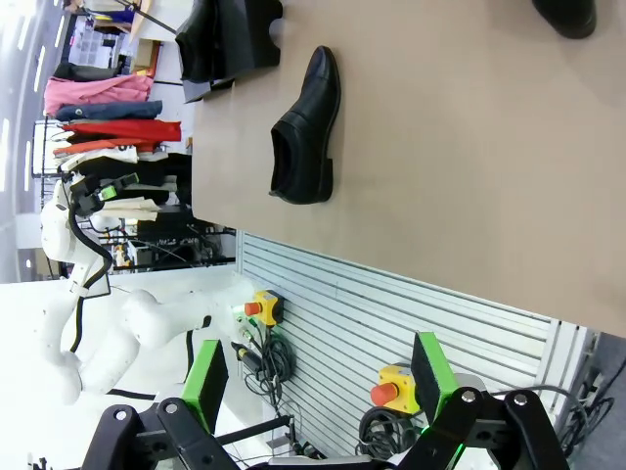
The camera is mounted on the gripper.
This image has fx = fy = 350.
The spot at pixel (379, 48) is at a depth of 48 centimeters.
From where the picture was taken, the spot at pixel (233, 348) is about 123 centimeters away.
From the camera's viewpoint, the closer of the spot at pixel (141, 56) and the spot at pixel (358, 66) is the spot at pixel (358, 66).
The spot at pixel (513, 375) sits 47 centimeters from the camera.
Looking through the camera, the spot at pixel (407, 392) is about 59 centimeters away.
